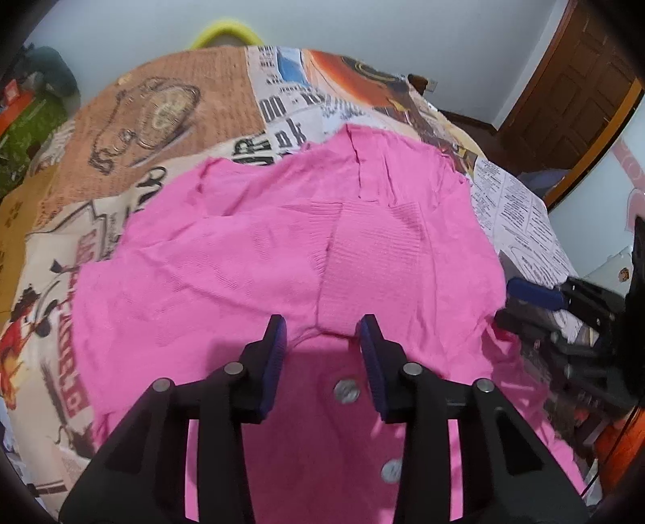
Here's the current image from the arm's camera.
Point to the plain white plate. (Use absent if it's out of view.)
absent
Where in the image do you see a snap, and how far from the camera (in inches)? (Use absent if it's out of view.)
[346, 390], 4.8 in
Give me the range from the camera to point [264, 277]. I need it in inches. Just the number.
5.1
